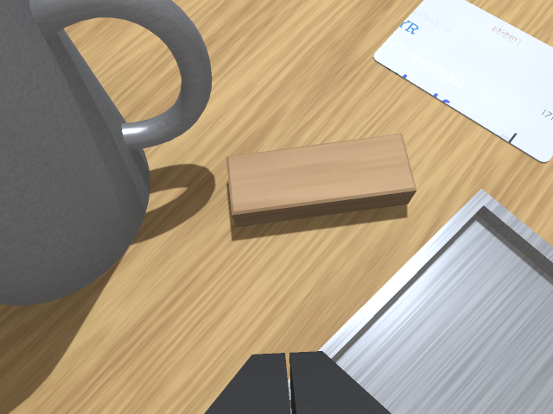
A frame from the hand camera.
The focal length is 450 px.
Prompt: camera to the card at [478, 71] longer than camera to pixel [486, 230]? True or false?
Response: True

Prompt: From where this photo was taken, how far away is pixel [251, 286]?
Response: 16.8 cm

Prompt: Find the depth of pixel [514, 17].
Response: 20.7 cm

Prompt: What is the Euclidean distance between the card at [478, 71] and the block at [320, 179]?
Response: 9.4 cm

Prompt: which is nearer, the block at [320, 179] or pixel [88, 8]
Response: Pixel [88, 8]

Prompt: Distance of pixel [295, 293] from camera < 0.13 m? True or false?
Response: False

